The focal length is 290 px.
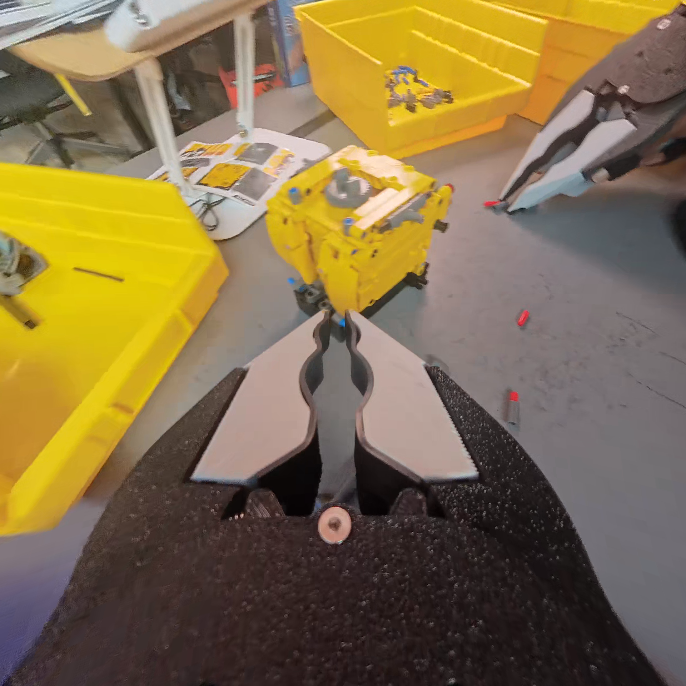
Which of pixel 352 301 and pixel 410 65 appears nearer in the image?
pixel 352 301

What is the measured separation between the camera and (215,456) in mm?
68

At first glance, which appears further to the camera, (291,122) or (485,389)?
(291,122)

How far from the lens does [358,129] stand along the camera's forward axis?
0.404 metres

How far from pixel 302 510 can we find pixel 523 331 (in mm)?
218

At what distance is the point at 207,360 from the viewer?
243 millimetres

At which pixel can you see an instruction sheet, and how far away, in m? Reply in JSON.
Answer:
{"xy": [237, 170], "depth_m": 0.367}

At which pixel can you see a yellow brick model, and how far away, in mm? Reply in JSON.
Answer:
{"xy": [356, 230], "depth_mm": 160}

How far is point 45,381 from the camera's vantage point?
9.17 inches

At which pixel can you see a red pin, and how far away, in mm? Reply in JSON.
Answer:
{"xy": [522, 318], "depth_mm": 241}

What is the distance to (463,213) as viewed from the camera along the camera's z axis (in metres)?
0.322

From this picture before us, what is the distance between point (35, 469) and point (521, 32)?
610 millimetres

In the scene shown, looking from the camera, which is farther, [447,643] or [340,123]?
[340,123]

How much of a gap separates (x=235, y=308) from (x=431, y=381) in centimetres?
22.5

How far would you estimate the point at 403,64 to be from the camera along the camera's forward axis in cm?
52.4

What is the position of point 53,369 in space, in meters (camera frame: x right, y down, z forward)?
(-0.240, 0.022, 0.239)

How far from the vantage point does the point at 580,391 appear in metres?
0.211

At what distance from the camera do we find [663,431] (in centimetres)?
19.3

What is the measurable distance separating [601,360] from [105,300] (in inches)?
17.17

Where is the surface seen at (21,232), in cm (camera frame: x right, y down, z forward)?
(-31.7, -10.9, 28.4)
